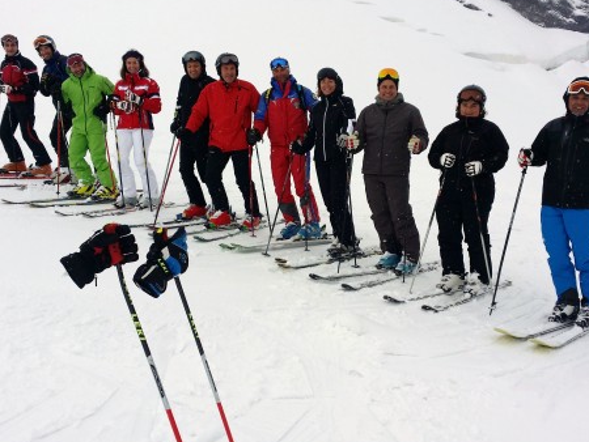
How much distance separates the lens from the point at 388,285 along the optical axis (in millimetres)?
5650

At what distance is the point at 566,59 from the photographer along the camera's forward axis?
79.8ft

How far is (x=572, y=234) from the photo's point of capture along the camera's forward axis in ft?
15.6

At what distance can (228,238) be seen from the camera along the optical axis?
7.16 m

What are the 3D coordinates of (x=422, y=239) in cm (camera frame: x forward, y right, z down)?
(781, 189, 28)

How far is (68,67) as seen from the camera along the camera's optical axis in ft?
26.0

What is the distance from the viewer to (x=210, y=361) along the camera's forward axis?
12.5ft

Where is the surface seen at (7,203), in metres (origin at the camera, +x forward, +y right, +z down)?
(7.75, -4.19, -0.26)

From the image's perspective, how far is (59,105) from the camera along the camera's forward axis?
8982 millimetres

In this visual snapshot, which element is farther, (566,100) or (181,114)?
(181,114)

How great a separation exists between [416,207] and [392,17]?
16159 millimetres

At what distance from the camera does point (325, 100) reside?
6.49 meters

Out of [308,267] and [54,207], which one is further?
[54,207]

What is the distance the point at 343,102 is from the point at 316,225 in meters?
1.74

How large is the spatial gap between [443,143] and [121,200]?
16.3 feet

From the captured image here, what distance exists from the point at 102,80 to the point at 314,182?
4.84m

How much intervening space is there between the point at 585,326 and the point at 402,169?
240 centimetres

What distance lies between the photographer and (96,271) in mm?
2514

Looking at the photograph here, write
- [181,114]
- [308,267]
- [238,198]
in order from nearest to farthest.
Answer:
[308,267] → [181,114] → [238,198]

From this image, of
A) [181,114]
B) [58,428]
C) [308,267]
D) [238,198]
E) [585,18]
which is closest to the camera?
[58,428]

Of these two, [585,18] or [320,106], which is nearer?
[320,106]

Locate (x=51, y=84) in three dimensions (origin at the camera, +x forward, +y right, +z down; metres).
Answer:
(8.71, -3.96, -2.23)

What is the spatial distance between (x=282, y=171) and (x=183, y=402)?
4275 millimetres
